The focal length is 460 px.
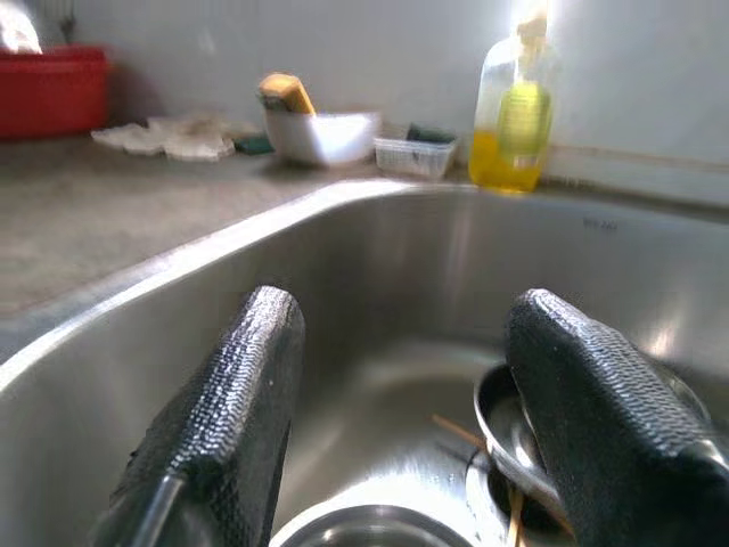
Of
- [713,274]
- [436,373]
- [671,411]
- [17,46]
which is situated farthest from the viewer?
[17,46]

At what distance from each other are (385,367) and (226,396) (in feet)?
1.355

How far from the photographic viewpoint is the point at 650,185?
0.431 meters

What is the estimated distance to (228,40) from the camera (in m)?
0.621

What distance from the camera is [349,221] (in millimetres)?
401

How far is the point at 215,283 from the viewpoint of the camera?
0.943 ft

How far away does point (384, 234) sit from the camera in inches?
16.92

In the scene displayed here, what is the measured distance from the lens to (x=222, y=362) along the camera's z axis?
67 mm

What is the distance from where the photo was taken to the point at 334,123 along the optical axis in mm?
456

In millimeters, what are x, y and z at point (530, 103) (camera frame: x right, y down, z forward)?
(143, -140, 394)

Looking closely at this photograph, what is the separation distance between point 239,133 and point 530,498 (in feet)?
1.693

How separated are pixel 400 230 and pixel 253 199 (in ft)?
0.450

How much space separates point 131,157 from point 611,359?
0.559 metres

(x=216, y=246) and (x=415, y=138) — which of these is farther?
(x=415, y=138)

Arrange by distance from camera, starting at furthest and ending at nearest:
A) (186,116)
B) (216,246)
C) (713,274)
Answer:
(186,116) > (713,274) > (216,246)

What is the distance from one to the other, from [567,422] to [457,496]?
1.066 ft

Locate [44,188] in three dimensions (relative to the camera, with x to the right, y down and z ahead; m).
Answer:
(-0.280, -0.070, 0.409)

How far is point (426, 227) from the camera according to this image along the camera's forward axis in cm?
44.5

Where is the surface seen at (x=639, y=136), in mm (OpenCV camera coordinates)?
(253, -120, 422)

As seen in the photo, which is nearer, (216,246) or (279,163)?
(216,246)

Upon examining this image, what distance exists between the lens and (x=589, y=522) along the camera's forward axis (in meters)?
0.069

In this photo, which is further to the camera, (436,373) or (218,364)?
(436,373)

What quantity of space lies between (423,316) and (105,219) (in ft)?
0.973
